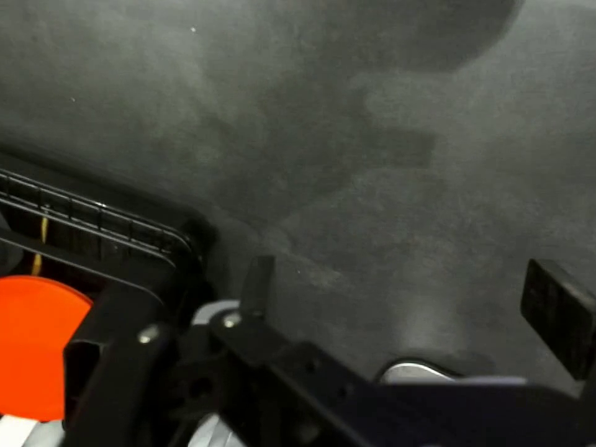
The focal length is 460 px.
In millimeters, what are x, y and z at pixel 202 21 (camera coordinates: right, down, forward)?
(-68, -146, 332)

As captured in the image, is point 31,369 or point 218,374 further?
point 31,369

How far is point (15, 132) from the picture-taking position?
0.420 metres

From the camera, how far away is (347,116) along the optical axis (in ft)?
1.116

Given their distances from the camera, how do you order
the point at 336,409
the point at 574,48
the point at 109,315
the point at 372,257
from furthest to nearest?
1. the point at 372,257
2. the point at 109,315
3. the point at 574,48
4. the point at 336,409

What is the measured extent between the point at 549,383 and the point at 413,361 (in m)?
0.127

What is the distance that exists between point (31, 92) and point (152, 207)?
14.3 cm

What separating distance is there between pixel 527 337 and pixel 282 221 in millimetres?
243

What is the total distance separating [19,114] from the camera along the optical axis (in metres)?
0.410

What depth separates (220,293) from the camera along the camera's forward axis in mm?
461

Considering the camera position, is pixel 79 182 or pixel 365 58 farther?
pixel 79 182

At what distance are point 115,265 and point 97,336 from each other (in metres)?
0.075

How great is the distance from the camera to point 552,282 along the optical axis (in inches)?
5.47

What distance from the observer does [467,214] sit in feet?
1.167

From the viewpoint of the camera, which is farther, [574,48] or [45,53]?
[45,53]

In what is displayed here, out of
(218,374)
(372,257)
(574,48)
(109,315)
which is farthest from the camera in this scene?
(372,257)

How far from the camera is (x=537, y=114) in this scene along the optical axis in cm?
30.7

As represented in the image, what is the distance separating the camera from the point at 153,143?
392 mm

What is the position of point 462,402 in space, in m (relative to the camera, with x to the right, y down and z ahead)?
(0.032, 0.035, 0.088)

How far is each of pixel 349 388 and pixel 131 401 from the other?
41mm

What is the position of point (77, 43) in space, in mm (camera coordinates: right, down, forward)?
(-171, -141, 363)

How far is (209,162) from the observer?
38.9 cm

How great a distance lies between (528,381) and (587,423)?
0.412 meters
